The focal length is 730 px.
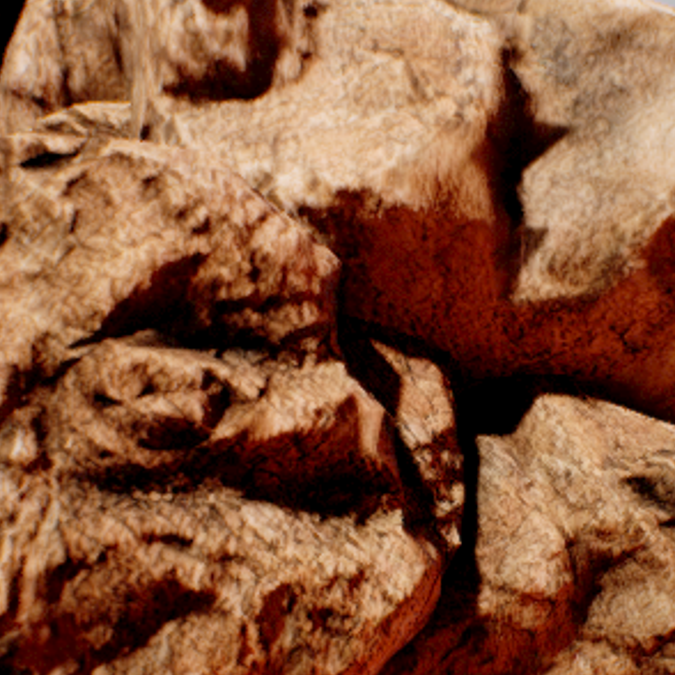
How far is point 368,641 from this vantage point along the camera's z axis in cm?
737

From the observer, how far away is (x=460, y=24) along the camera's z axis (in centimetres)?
896

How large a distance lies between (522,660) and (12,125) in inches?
410

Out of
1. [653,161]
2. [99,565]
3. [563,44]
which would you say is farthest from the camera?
[563,44]

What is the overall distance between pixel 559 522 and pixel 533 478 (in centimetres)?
67

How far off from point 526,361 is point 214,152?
14.9ft

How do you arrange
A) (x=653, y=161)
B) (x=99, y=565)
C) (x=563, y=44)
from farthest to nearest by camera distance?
(x=563, y=44), (x=653, y=161), (x=99, y=565)

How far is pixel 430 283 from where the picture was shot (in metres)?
8.72

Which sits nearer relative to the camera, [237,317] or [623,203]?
[237,317]

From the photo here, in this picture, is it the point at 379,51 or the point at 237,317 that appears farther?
the point at 379,51

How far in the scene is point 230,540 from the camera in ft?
24.0

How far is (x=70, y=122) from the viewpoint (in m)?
10.5

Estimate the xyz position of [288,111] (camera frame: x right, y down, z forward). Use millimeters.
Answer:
(-473, -2498, 8789)

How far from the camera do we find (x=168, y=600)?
7321mm

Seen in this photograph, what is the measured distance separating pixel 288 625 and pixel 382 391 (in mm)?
2833

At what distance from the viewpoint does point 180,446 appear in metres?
7.23

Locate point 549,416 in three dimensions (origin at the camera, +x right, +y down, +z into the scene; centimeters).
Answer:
(283, 105, 936)

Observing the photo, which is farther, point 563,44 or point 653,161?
point 563,44

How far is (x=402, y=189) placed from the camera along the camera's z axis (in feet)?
26.3

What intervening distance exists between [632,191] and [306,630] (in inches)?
235

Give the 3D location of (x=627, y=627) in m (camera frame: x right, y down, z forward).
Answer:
(3.79, 3.79, 8.79)

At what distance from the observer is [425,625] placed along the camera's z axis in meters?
9.24

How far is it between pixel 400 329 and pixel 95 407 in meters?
3.62
